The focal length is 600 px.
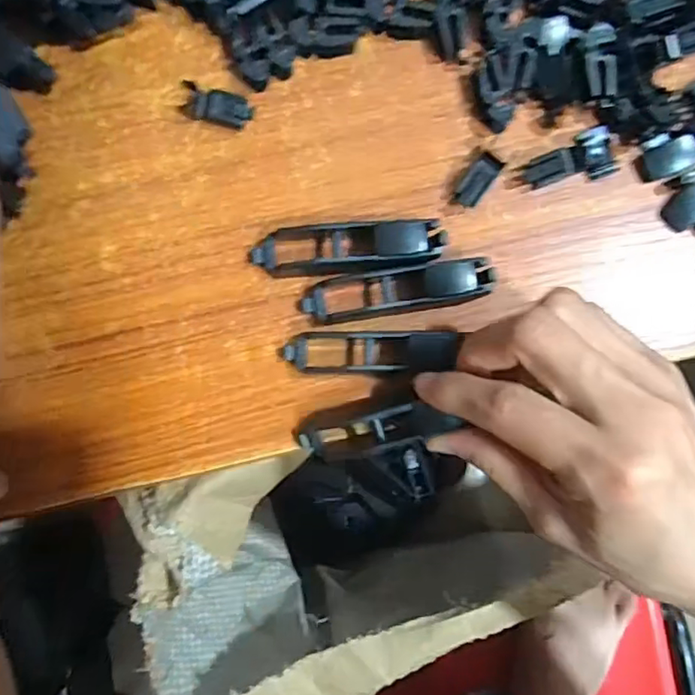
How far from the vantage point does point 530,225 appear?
25.5 cm

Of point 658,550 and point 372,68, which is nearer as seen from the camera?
point 658,550

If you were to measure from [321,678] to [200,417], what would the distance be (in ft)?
0.535

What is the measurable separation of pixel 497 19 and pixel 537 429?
16.6 cm

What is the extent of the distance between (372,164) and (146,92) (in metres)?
0.096

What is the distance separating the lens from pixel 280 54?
0.808ft

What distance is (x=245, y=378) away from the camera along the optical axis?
247mm

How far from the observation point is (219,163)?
0.253 meters

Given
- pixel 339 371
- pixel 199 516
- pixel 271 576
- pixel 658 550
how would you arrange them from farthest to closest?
1. pixel 271 576
2. pixel 199 516
3. pixel 339 371
4. pixel 658 550

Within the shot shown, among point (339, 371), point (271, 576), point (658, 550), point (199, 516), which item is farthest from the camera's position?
point (271, 576)

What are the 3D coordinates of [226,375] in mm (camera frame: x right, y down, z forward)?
(-50, 12, 247)

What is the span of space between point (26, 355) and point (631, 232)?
0.832 feet

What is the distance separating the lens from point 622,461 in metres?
0.167

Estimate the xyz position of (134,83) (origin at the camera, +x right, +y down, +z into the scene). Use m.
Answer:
(-0.086, -0.106, 0.255)

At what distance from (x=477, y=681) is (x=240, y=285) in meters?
0.395

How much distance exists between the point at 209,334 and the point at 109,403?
50 mm

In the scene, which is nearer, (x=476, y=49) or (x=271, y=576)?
(x=476, y=49)

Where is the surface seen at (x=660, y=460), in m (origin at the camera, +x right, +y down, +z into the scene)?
(0.089, 0.033, 0.169)

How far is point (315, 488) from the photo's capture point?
0.549 meters

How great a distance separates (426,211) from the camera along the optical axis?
0.254m

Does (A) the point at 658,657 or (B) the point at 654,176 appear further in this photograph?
(A) the point at 658,657

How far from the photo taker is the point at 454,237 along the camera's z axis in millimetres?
255

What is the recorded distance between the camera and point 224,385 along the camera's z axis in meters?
0.246
